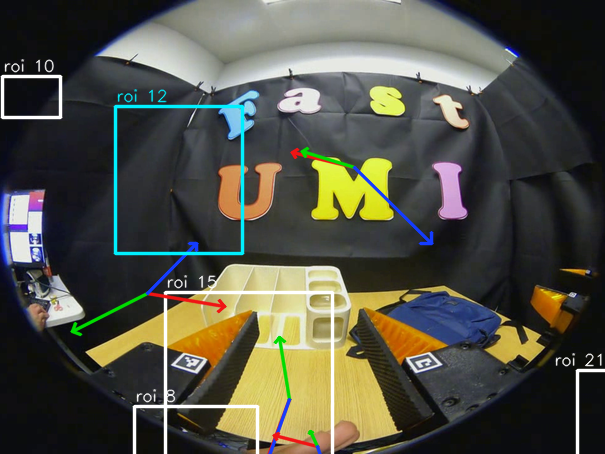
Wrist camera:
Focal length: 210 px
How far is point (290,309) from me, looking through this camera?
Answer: 578 millimeters.
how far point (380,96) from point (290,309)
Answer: 1188 millimeters.
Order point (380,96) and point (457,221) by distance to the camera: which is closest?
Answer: Point (457,221).
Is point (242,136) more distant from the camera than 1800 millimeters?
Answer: No.
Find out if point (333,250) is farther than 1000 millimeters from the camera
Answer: No.
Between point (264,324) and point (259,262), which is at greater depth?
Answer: Point (259,262).
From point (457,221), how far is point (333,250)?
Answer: 577 millimeters.
